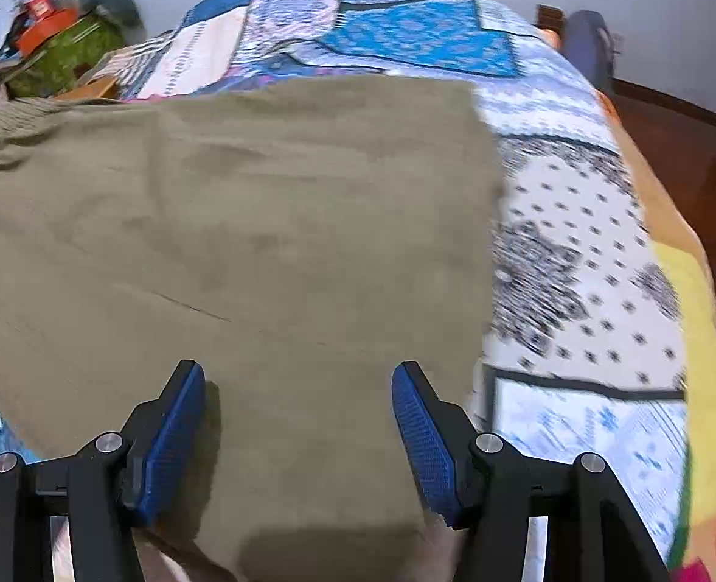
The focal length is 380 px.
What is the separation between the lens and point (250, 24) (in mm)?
507

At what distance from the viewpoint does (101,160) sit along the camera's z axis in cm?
19.1

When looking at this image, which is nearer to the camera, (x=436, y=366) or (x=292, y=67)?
(x=436, y=366)

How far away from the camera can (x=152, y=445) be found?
68mm

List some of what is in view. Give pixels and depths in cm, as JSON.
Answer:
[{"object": "pants", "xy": [216, 238], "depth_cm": 16.6}]

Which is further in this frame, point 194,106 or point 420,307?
point 194,106

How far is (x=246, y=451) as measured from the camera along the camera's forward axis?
11.3 centimetres

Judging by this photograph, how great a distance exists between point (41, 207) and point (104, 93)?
683 millimetres

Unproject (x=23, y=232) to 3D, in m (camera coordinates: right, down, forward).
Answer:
(-0.191, -0.033, 0.152)

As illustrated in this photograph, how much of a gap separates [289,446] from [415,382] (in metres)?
0.048

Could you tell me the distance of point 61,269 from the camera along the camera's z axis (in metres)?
0.143

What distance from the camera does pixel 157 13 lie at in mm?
1163

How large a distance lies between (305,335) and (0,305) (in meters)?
0.155

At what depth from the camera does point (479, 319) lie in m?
0.160

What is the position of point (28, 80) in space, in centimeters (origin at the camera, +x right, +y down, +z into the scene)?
(-134.6, -89.9, 93.0)

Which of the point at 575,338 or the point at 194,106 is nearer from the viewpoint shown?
the point at 575,338

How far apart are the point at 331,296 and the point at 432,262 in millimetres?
50

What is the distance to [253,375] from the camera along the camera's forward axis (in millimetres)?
130
